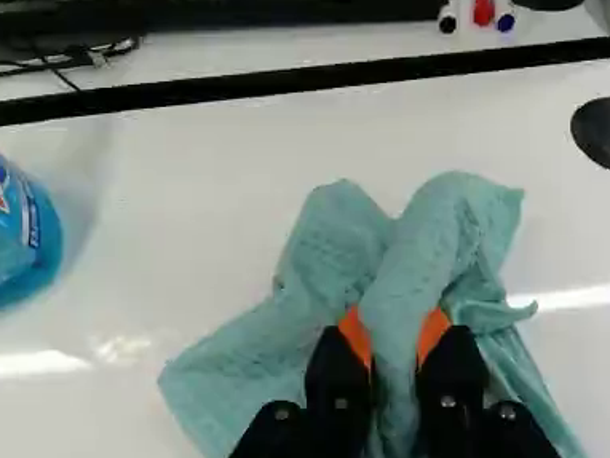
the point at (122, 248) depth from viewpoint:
11 inches.
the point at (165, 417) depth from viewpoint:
8 inches.
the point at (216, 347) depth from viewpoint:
7 inches.
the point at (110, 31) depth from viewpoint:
16 inches.
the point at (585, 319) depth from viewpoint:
7 inches.
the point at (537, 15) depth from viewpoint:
13 inches.
